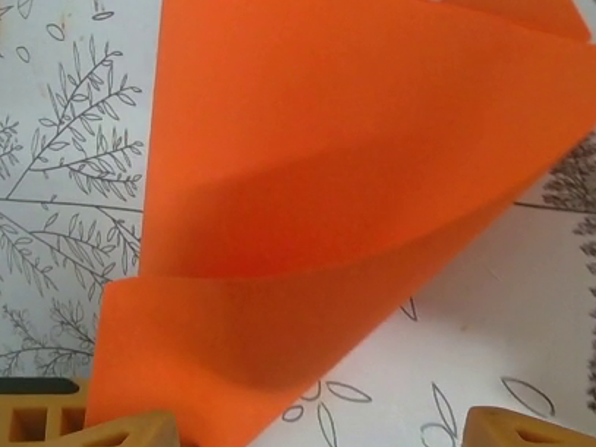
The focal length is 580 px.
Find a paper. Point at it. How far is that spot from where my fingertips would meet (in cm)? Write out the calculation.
Where the fingertips would meet: pixel (321, 438), depth ≈ 9.4 cm
Paper: pixel (331, 156), depth ≈ 10.6 cm
Ahead = object depth - fingertip depth = 10.6 - 9.4 = 1.2 cm
Right of the fingertips ≈ 0.2 cm
Down from the fingertips ≈ -4.7 cm
Distance = √(ahead² + right² + down²) = √(1.2² + 0.2² + (-4.7)²) = 4.9 cm
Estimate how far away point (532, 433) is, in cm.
8.2
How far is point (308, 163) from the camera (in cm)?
10.8
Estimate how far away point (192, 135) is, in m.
0.117
